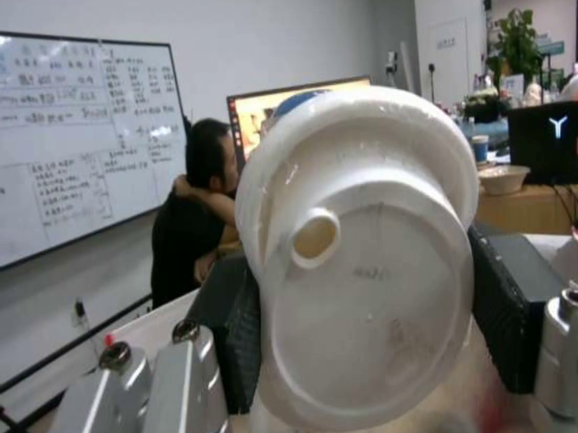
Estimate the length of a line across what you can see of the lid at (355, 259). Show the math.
Actual span ≈ 6.5 cm
Edges: (250, 270), (471, 248)
Span in the image = √((471 − 250)² + (270 − 248)²) = 222 px
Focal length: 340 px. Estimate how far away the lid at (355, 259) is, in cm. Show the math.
Distance from the camera = focal length × actual span ÷ span in the image = 340 × 6.5 ÷ 222 = 10.0 cm
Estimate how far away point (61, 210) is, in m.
1.86
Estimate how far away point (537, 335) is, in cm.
8.2
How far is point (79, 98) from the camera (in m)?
1.94
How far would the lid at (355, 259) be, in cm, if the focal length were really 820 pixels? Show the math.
Distance from the camera = focal length × actual span ÷ span in the image = 820 × 6.5 ÷ 222 = 24.0 cm
